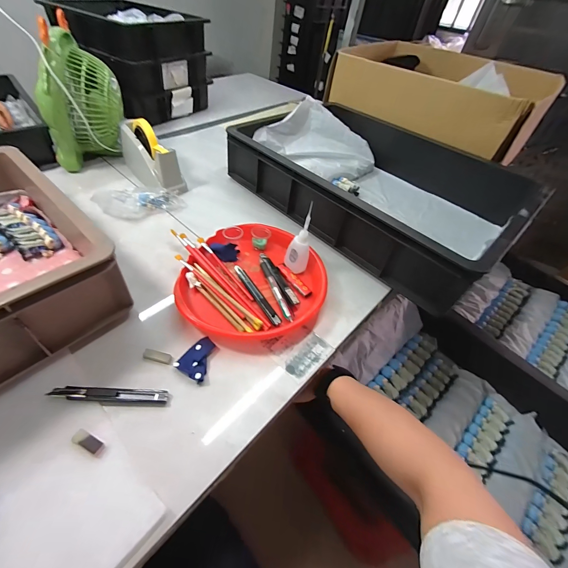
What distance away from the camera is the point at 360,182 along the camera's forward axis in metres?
0.762

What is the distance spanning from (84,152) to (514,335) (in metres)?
1.175

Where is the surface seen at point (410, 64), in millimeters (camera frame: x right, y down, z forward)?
(400, -702, 916)

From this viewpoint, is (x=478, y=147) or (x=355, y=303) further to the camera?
(x=478, y=147)

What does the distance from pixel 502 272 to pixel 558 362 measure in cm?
30.2

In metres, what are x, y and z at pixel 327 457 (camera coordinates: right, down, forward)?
(0.130, 0.543, 0.952)

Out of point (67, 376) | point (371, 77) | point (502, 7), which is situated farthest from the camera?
point (502, 7)

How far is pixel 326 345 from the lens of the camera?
0.446m

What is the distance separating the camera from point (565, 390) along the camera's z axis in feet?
2.192

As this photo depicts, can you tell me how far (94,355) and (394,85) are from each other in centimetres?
91.1

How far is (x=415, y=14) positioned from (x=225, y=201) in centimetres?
177.3

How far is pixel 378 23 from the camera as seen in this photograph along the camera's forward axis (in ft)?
5.476

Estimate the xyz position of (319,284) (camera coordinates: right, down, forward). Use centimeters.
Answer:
(5.8, -0.2, 49.3)

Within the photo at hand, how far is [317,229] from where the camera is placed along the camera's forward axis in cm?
57.5

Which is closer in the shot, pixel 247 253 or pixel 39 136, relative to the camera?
pixel 247 253

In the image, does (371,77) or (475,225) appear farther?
(371,77)

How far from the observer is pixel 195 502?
0.309 meters

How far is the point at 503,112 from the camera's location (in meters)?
0.629

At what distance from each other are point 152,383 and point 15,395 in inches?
6.07

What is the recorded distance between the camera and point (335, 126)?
2.601ft

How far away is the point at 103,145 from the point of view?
65.4cm

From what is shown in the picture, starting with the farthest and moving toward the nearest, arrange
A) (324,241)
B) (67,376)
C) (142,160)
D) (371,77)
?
(371,77), (142,160), (324,241), (67,376)

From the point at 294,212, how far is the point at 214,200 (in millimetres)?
197
